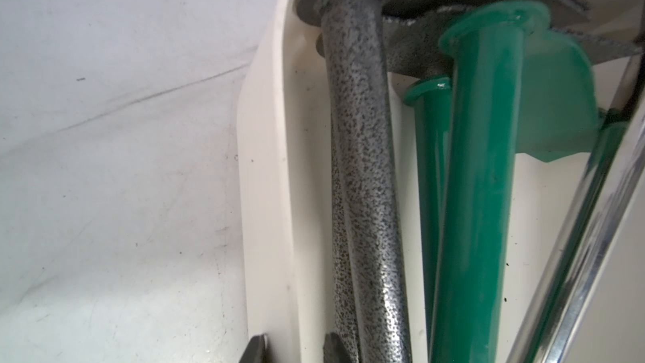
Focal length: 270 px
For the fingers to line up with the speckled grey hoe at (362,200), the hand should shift 3.0 centimeters right.
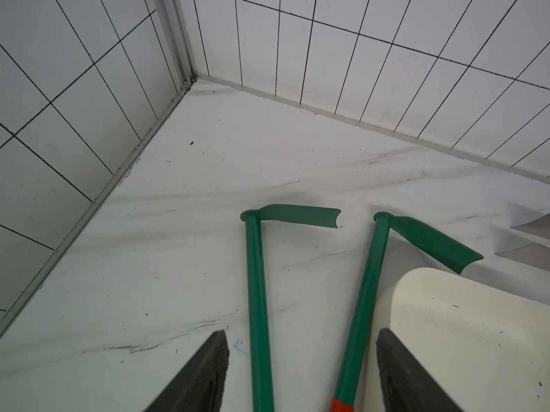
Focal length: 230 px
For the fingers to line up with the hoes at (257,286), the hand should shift 4.1 centimeters left.
